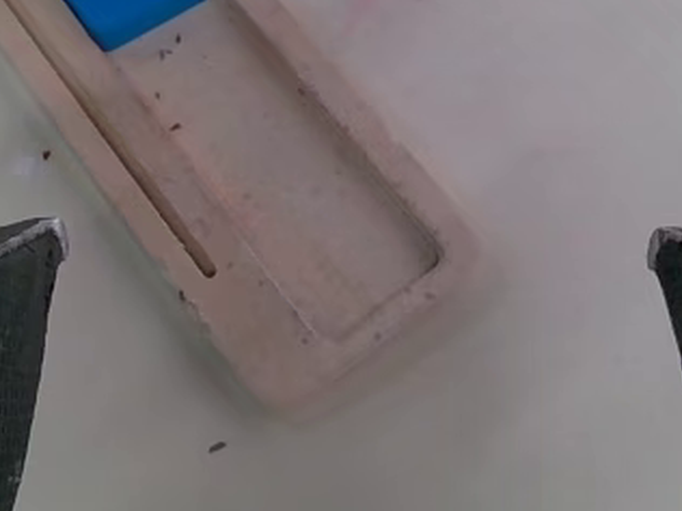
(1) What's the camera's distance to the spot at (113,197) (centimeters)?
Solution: 18.7 centimeters
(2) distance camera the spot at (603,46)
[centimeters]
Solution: 21.9 centimeters
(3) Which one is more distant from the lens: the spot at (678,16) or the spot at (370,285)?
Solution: the spot at (678,16)
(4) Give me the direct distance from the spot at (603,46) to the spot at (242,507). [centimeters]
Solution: 14.3 centimeters
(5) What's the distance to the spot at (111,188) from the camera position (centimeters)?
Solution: 18.7 centimeters
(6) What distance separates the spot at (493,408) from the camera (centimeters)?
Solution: 18.2 centimeters
